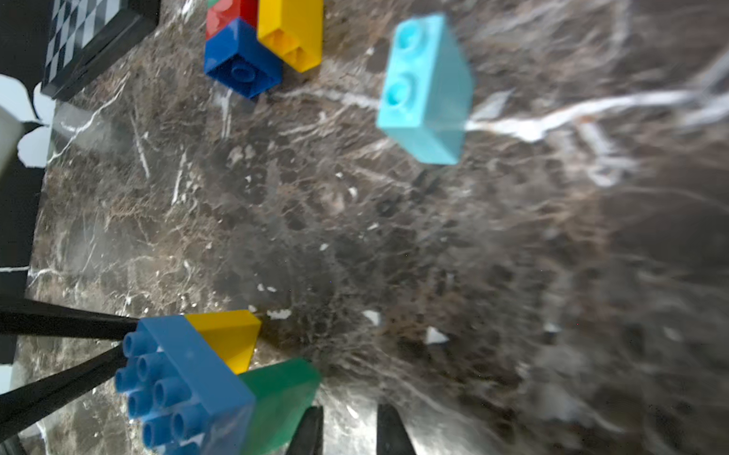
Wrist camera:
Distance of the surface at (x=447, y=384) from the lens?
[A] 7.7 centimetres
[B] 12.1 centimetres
[B]
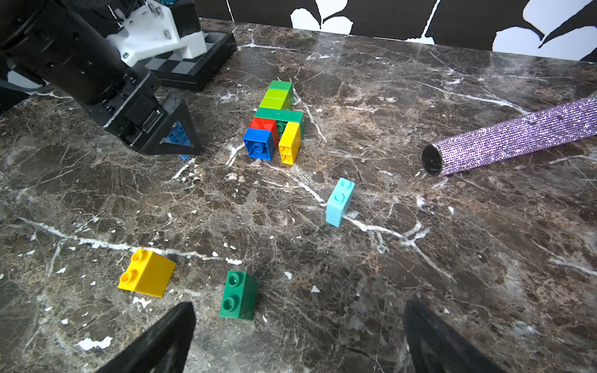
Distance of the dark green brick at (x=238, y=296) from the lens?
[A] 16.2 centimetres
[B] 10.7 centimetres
[A]
